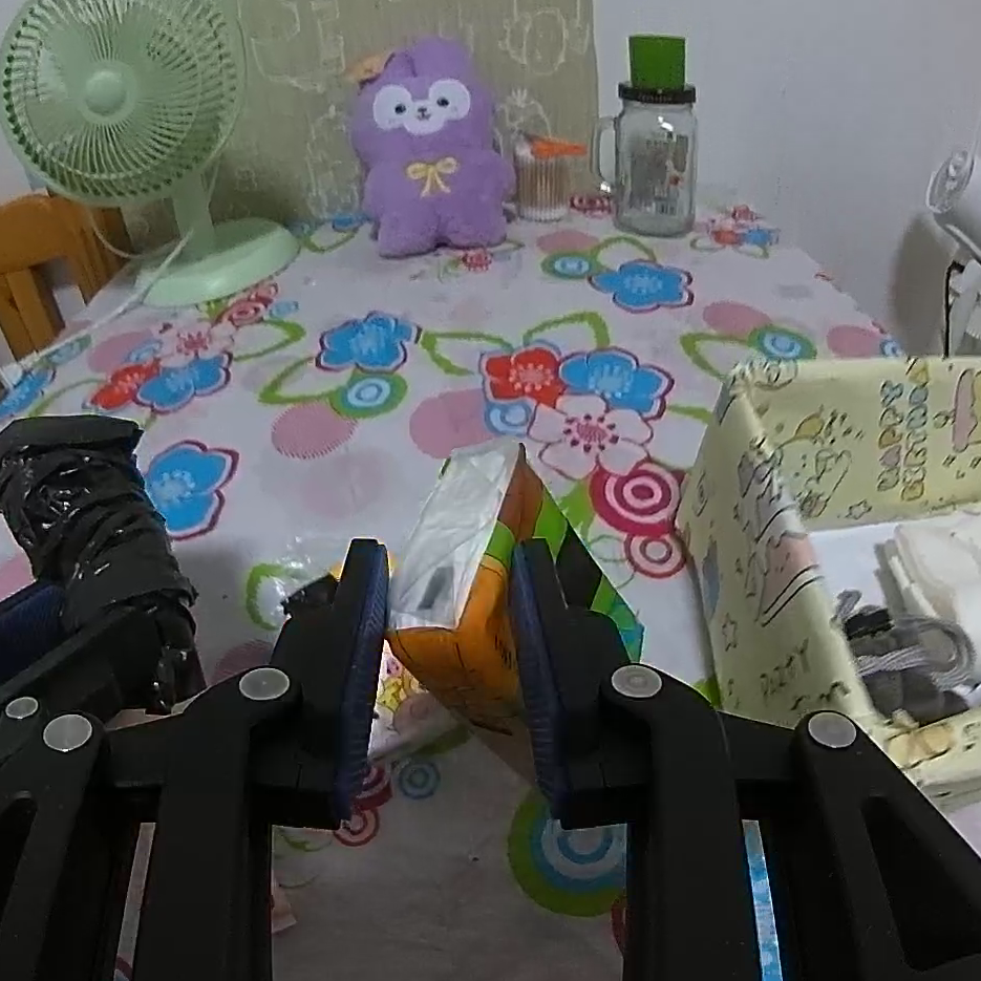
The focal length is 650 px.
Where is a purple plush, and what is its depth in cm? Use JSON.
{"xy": [436, 177], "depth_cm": 54.7}
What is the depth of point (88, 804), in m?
0.054
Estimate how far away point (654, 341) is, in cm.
42.0
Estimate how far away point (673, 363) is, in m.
0.397
